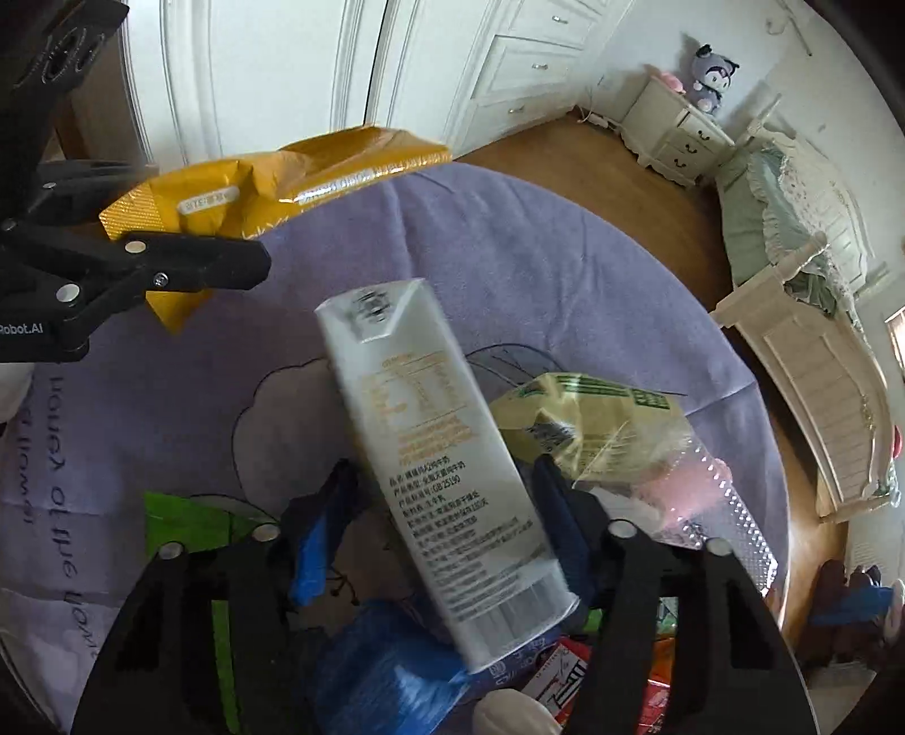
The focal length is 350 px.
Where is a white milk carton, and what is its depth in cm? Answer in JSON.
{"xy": [435, 453], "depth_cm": 9.1}
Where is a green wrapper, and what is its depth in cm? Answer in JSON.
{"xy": [182, 521], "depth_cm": 9.2}
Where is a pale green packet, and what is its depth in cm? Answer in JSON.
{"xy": [587, 419], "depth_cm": 12.8}
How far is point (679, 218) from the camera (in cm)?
145.6
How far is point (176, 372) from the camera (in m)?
0.118
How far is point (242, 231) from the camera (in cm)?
9.7
